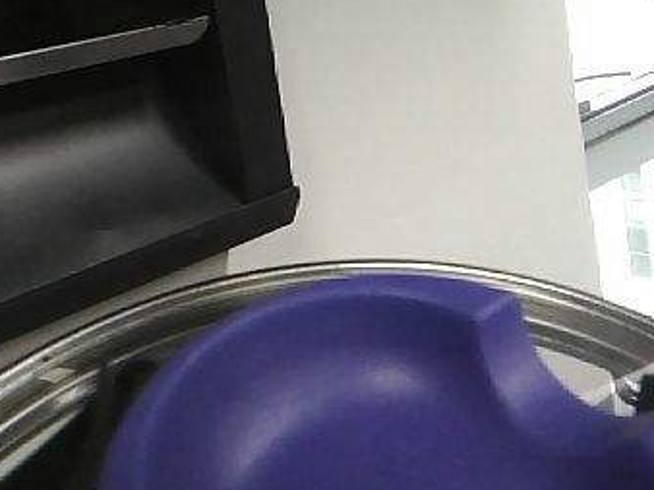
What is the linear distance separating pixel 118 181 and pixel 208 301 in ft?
1.089

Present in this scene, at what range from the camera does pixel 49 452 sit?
90 mm

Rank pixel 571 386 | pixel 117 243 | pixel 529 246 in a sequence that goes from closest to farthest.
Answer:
pixel 571 386 → pixel 117 243 → pixel 529 246

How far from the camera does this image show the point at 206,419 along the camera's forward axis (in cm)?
9.7

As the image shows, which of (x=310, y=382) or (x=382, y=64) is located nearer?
(x=310, y=382)

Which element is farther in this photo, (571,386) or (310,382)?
(571,386)

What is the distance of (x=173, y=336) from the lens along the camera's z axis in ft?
0.596

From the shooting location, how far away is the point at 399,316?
10.7 centimetres

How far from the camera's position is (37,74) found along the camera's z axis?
0.440 m

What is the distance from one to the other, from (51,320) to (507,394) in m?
0.405

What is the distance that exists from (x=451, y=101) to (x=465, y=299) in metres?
0.636

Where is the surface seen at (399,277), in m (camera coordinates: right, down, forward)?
(0.008, 0.004, 0.111)

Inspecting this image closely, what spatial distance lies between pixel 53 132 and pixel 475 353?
0.415m

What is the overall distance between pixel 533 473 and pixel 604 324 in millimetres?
93

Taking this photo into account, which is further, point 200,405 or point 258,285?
point 258,285

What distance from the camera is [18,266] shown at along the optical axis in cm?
46.5

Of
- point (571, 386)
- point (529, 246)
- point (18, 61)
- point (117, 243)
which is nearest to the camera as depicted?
point (571, 386)

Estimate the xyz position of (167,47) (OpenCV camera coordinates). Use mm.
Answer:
(-80, -100, 484)

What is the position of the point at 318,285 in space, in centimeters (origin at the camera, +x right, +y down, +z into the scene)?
(-0.1, 0.4, 10.8)

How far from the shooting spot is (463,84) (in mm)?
732

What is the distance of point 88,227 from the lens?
0.488m

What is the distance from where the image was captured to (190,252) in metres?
0.516

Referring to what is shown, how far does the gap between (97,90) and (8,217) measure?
0.081m
